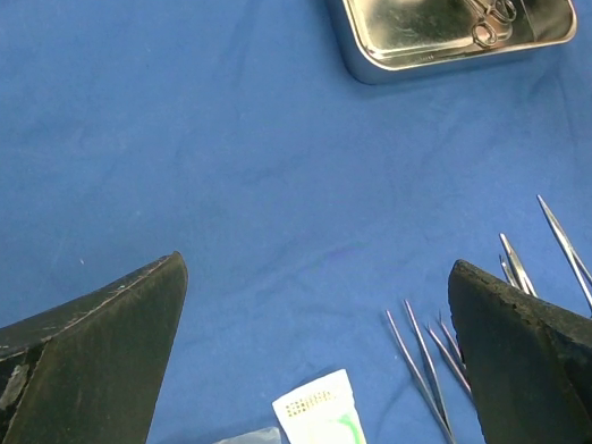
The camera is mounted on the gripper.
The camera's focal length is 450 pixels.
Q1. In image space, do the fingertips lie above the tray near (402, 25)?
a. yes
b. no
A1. b

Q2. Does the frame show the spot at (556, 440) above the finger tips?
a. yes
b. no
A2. b

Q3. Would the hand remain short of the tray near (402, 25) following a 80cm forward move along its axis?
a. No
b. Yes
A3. a

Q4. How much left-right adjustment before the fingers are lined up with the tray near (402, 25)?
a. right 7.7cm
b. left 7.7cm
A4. a

